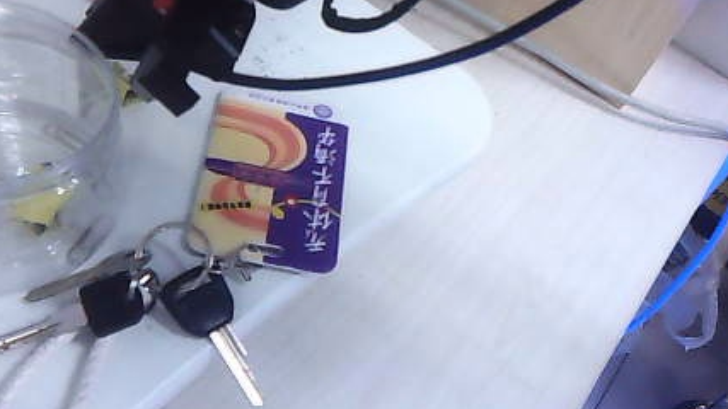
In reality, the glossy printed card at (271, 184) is 68 mm wide.
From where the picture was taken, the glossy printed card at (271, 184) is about 377 mm away.
